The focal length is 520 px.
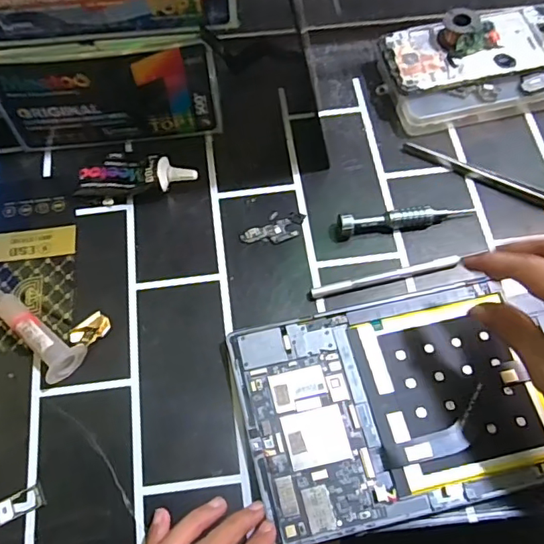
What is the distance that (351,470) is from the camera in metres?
0.329

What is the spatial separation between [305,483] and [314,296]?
0.136m

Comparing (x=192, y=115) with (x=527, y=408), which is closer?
(x=527, y=408)

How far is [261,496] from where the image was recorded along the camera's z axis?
318mm

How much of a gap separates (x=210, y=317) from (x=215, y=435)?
3.45 inches

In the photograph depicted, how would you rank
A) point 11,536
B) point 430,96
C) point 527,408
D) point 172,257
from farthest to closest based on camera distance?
point 430,96 → point 172,257 → point 527,408 → point 11,536

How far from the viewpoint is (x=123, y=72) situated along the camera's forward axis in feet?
1.308

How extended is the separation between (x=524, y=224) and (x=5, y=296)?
40.1cm

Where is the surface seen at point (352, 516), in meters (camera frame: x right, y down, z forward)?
(0.051, 0.155, 0.316)

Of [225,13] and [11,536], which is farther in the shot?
[225,13]

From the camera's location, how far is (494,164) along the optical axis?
0.455 metres

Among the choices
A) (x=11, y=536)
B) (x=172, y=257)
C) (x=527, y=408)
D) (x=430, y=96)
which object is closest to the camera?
(x=11, y=536)

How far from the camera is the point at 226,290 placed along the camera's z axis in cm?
39.4

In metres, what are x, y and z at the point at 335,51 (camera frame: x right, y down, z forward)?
(0.061, -0.210, 0.519)

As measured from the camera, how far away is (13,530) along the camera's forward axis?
1.015 feet

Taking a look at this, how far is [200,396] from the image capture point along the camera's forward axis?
35.5 centimetres

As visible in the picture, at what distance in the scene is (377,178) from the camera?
44.5 centimetres

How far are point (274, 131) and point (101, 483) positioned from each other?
1.050ft

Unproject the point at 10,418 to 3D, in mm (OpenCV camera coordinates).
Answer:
(-180, 101, 342)

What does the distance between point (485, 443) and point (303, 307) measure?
15.4cm

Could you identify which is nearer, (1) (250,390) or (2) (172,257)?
(1) (250,390)

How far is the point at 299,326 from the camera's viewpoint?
37.4 centimetres

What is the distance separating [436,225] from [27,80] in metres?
0.332
